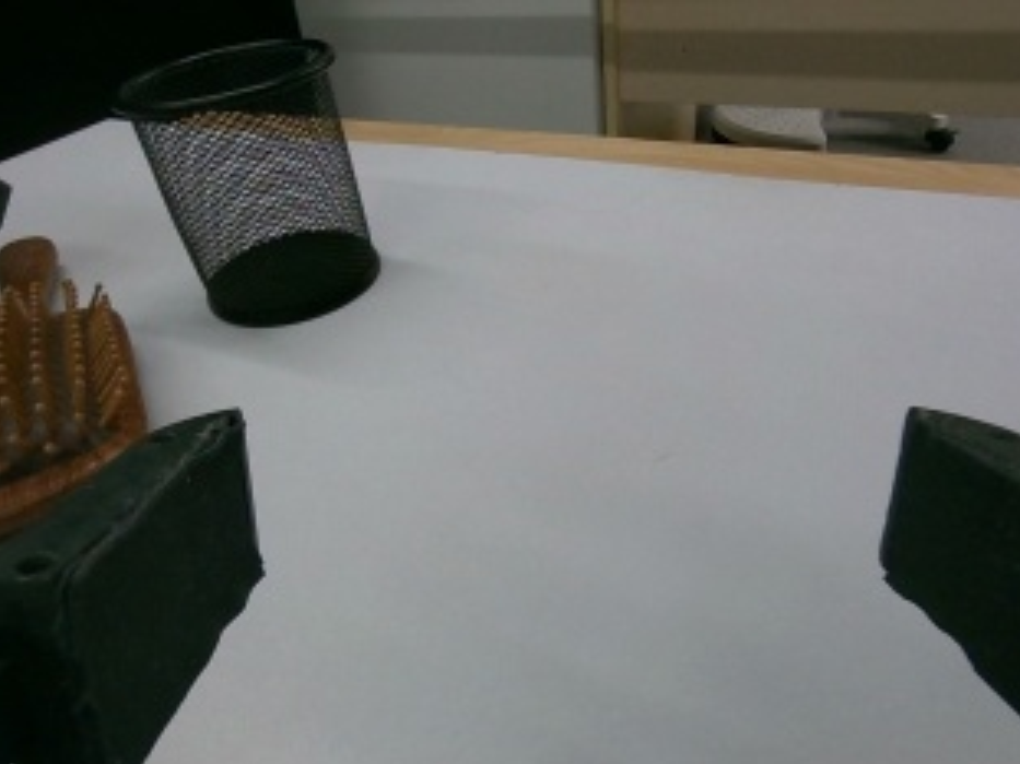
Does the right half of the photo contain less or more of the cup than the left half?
Less.
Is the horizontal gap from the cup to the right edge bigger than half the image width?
Yes.
